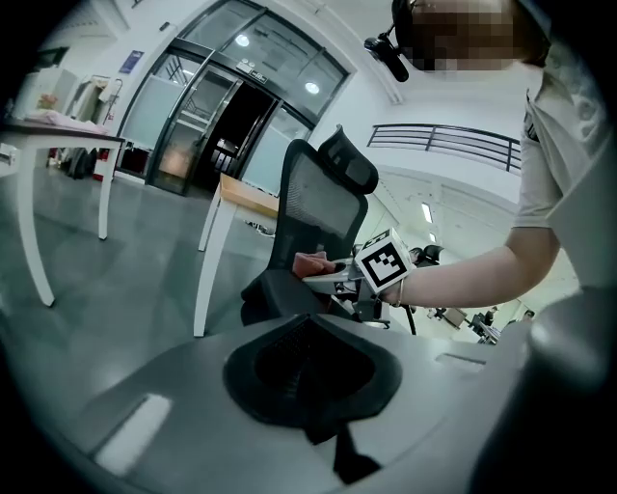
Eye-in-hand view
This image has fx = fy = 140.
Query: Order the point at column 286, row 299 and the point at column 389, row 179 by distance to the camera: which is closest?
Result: The point at column 286, row 299
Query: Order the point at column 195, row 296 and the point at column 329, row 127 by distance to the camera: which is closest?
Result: The point at column 195, row 296
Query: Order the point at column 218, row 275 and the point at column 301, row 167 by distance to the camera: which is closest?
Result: The point at column 301, row 167
